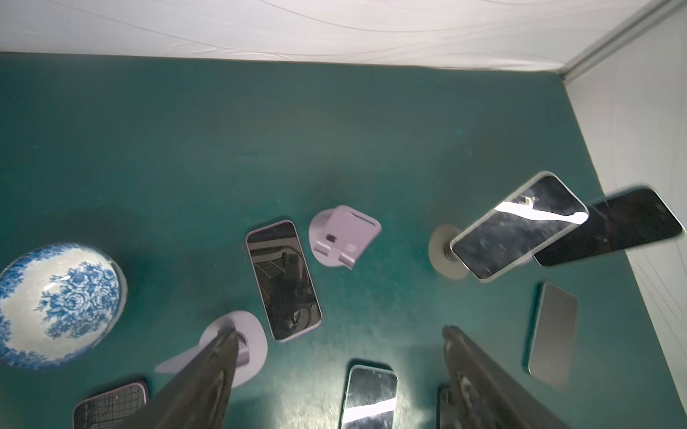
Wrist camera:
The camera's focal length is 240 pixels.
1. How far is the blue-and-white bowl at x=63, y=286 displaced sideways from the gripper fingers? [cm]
left by 32.9
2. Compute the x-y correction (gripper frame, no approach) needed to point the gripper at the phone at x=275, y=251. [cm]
left by 9.4, down by 12.5
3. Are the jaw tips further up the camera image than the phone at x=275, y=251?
no
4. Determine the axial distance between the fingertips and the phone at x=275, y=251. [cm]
22.6
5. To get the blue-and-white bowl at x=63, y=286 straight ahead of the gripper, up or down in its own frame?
down
